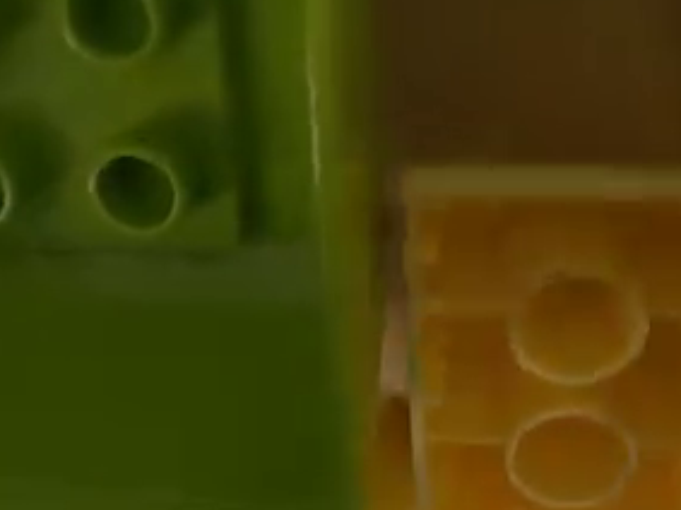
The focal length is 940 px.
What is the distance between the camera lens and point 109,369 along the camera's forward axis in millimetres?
87

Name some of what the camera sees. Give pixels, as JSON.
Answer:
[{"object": "yellow brick", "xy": [581, 383]}]

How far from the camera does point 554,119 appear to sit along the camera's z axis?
0.341 feet

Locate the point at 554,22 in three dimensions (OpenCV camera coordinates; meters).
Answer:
(0.023, -0.025, 0.099)

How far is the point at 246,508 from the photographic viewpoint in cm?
7.5

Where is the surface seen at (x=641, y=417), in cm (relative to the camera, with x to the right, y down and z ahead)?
(2.9, 1.6, 8.8)

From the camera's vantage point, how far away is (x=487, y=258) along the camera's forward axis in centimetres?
8.5

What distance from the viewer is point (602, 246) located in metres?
0.08

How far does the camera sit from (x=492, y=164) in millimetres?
107

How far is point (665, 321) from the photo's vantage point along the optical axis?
8.4 centimetres

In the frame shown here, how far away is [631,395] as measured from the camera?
0.09m
